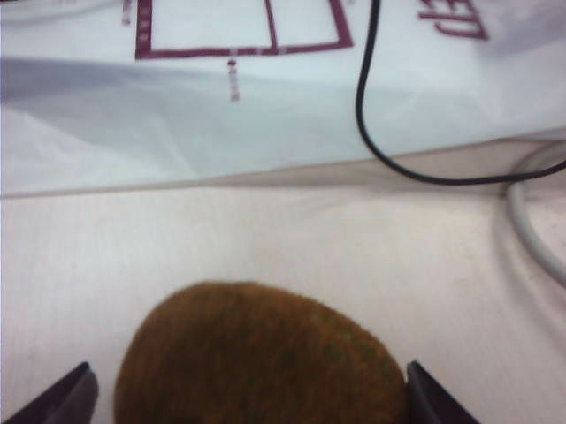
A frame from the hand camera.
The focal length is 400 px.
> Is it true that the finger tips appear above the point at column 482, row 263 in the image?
no
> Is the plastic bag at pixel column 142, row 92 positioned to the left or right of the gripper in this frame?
left
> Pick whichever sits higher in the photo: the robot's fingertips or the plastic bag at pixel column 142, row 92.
the plastic bag at pixel column 142, row 92
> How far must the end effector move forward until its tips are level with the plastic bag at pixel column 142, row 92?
4.2 inches
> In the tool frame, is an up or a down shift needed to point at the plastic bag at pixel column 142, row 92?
up
